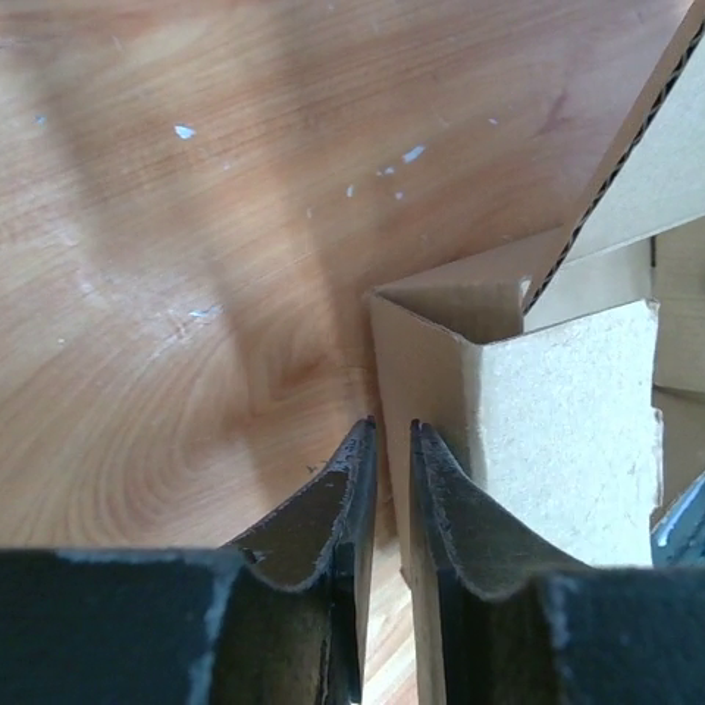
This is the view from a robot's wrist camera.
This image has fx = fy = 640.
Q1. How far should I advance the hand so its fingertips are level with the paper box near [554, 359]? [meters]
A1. 0.009 m

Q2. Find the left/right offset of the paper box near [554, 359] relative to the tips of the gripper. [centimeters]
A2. Right 3.6 cm

